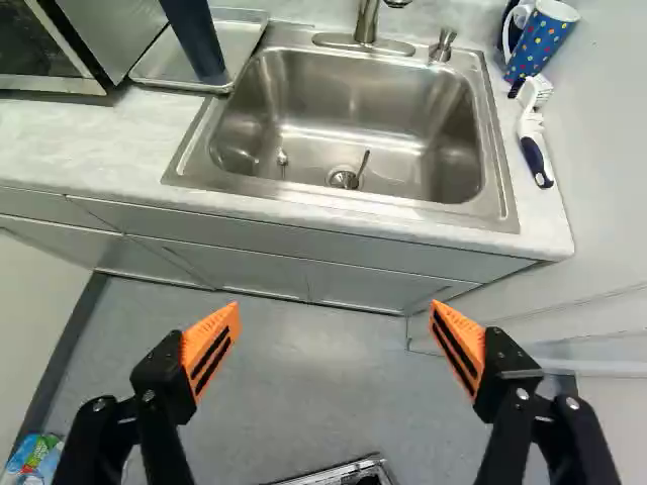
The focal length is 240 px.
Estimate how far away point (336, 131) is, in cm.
68.7
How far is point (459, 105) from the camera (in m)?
0.541
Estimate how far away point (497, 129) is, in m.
0.471
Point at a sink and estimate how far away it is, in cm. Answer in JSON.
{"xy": [343, 121], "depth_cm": 67.2}
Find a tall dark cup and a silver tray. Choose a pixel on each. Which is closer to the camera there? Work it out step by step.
Tall dark cup: at (195, 38), depth ≈ 41.6 cm
Silver tray: at (162, 67), depth ≈ 48.7 cm
Compare the depths: 41.6 < 48.7
Closer: tall dark cup
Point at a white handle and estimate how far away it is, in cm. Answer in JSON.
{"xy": [506, 33], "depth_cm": 48.6}
